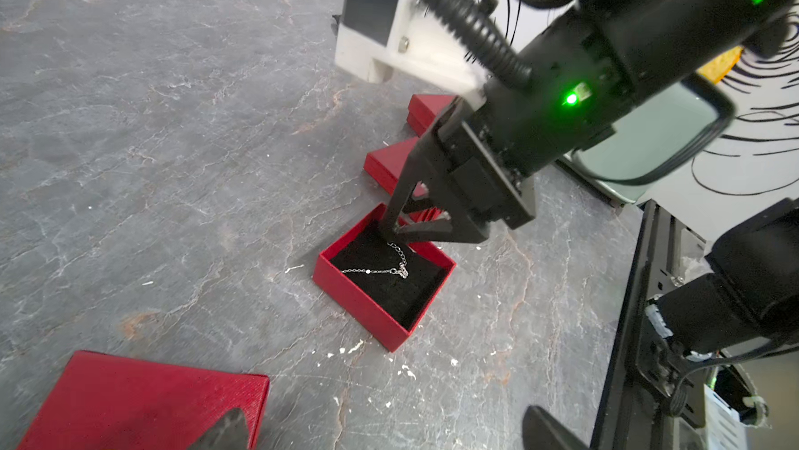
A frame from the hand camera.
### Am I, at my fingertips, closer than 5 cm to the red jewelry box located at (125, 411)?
no

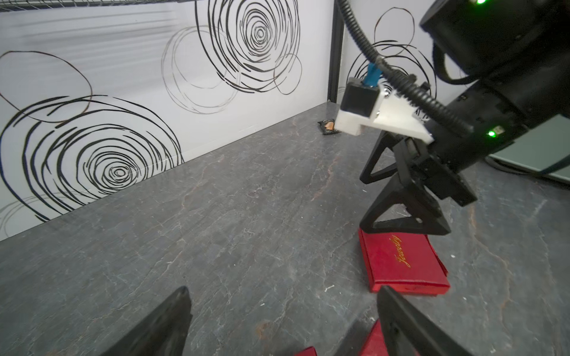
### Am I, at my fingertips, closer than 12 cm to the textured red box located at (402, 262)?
no

